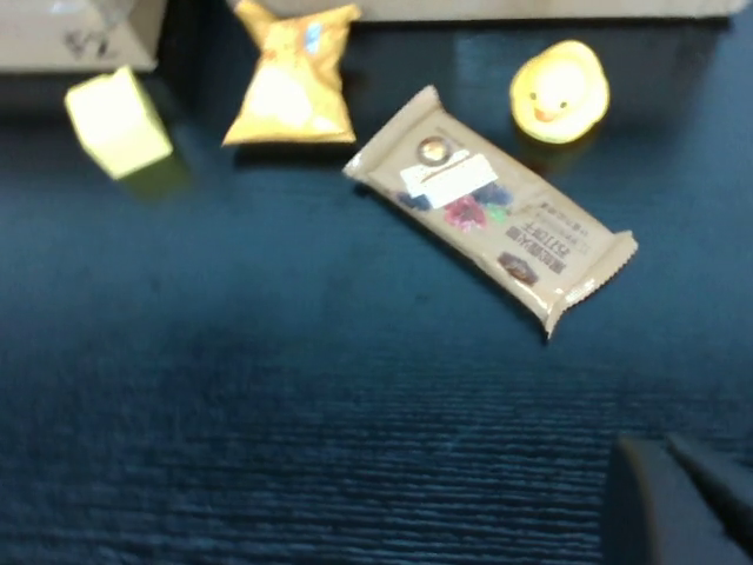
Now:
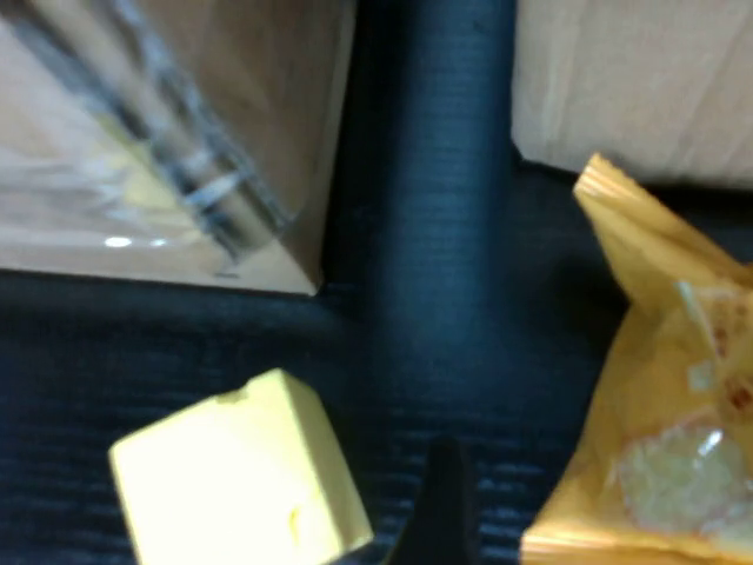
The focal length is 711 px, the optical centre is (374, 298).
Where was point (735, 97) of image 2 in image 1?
out of view
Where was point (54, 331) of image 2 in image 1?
[29, 90]
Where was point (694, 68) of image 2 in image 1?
out of view
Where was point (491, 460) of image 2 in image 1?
[218, 128]
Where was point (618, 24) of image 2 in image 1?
out of view
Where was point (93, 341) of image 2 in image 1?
[47, 93]
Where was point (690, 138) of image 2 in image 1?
out of view
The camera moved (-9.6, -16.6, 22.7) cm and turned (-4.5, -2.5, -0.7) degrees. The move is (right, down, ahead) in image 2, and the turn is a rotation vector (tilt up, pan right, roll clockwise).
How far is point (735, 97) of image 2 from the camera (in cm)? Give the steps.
Match in image 1: out of view, so can't triangulate
Estimated depth ≈ 13.7 cm
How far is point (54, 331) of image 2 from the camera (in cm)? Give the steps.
Match in image 1: (29, 90)
Lens distortion: small
With the camera's turn undone = (29, 90) rotated by (4.5, 2.5, 0.7) degrees = (61, 29)
Shift in y = 29 - 331 = -302 px
Pixels from centre = 29 - 298 = -269 px
Depth = (focal length × move down - pixels from centre × move ahead) / shift = (711 × (-16.6) - (-269) × 22.7) / (-302) = (-11802.6 - (-6106.3)) / (-302) = -5696.3 / (-302) = 18.9 cm
